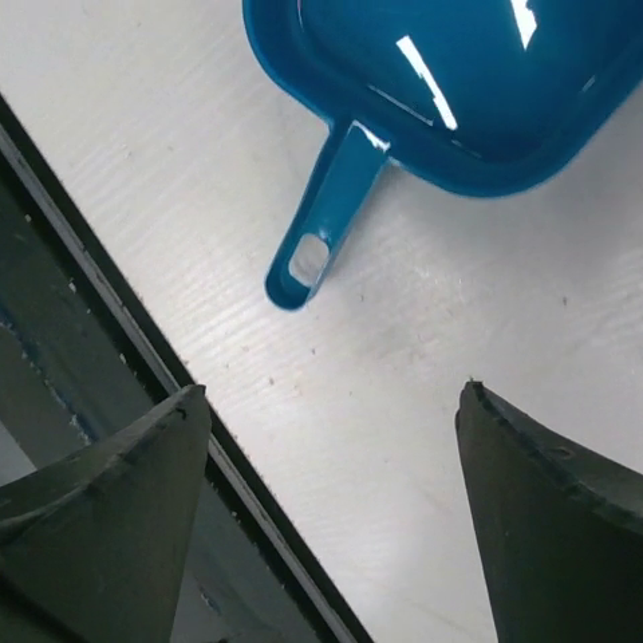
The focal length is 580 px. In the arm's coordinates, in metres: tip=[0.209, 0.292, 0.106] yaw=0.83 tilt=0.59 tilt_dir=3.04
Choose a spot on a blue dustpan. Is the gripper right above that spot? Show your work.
Blue dustpan: at (461, 87)
Spot straight below the gripper: (412, 284)
Gap right in the picture ≈ 0.014 m
Gap up in the picture ≈ 0.071 m
Picture right, in the arm's axes = (cos(yaw), sin(yaw)) = (cos(0.83), sin(0.83)) = (0.675, 0.738)
Picture up, in the arm's axes = (-sin(yaw), cos(yaw)) = (-0.738, 0.675)
Move = gap right × picture right + gap up × picture up = 0.014 × (0.675, 0.738) + 0.071 × (-0.738, 0.675) = (-0.043, 0.058) m
Goal = tip + move = (0.209, 0.292) + (-0.043, 0.058) = (0.166, 0.350) m
Distance to move = √((-0.043)² + 0.058²) = 0.072 m
Lined up (within 0.02 m)? 0.072 ≥ 0.02, so no
